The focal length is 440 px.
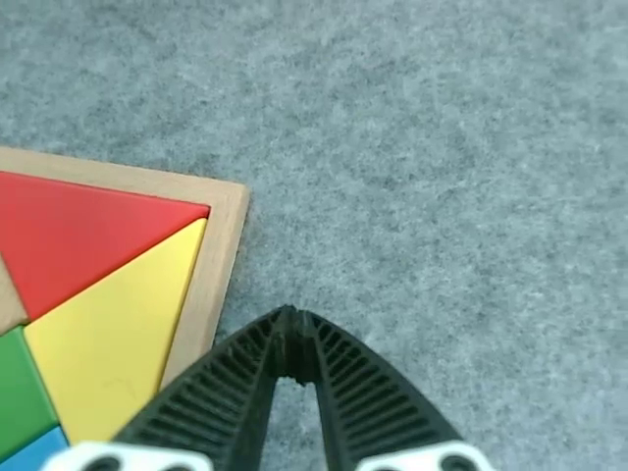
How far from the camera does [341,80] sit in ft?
0.554

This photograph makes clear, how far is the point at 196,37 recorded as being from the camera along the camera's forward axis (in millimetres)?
180

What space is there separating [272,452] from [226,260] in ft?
0.201

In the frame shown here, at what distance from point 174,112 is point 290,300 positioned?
0.286 feet

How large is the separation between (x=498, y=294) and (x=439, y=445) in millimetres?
77

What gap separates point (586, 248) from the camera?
0.145 meters

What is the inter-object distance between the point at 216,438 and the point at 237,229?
0.263 ft

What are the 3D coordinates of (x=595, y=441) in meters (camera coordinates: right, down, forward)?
(0.078, 0.060, 0.129)

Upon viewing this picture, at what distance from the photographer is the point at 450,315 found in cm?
14.3

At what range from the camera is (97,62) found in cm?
18.1

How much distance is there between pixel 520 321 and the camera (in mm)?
140

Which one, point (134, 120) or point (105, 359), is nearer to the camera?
point (105, 359)

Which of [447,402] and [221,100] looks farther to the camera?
[221,100]

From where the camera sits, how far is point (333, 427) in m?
0.084

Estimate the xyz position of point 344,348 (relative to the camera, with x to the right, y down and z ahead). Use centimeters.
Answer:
(0.5, 2.7, 10.7)

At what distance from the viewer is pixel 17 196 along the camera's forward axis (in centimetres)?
15.7

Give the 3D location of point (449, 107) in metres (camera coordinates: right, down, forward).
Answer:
(0.045, -0.047, 0.162)

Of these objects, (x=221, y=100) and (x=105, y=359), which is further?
(x=221, y=100)

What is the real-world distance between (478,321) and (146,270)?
0.356 ft

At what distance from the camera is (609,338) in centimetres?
13.6

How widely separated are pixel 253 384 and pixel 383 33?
0.460 ft
